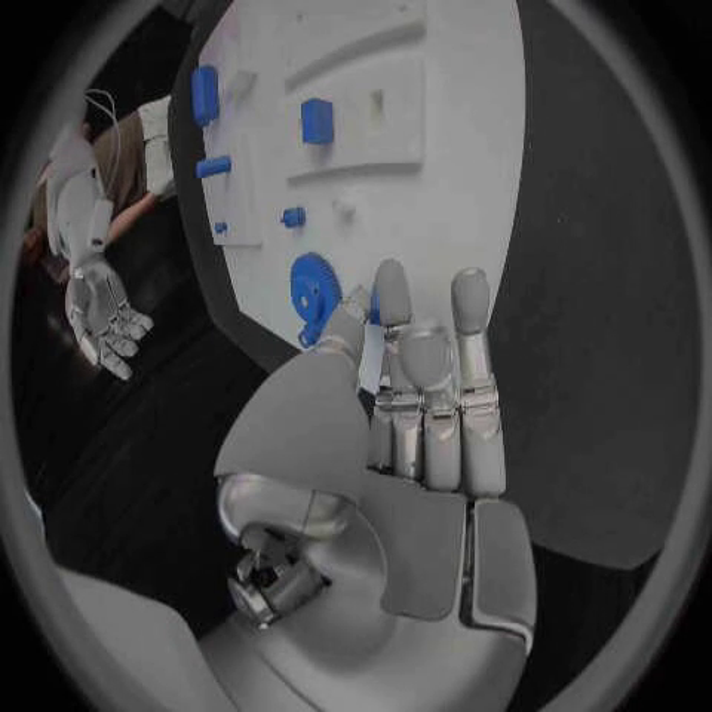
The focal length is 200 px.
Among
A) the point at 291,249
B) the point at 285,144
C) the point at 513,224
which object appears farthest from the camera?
the point at 291,249

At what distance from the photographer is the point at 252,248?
0.22 m

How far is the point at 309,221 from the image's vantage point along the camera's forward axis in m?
0.15

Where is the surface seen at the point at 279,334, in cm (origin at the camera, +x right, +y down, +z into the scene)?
(-11.4, -2.3, 27.4)

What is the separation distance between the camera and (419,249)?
114 millimetres

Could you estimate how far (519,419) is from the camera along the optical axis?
121 mm

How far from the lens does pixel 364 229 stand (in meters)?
0.13

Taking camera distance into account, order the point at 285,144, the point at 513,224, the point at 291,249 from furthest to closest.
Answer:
the point at 291,249 → the point at 285,144 → the point at 513,224

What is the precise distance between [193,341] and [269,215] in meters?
1.30

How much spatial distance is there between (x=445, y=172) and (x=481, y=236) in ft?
0.11

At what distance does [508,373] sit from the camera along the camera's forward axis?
11.4 centimetres

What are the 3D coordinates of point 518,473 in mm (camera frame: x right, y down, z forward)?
(149, 90, 139)

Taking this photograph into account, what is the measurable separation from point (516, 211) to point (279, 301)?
0.24 meters

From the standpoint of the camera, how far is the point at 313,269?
15.5cm

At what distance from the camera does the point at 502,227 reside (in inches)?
3.17

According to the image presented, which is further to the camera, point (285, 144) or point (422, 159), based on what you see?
point (285, 144)

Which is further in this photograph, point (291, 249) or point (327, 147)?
point (291, 249)

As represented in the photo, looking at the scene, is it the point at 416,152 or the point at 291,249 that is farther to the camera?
the point at 291,249

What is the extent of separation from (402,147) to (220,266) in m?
0.38

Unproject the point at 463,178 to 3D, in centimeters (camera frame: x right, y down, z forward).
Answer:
(5.4, -7.3, 8.0)

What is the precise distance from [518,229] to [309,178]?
0.474 feet

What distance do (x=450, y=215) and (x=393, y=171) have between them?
39 mm

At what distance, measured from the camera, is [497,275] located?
3.66 inches
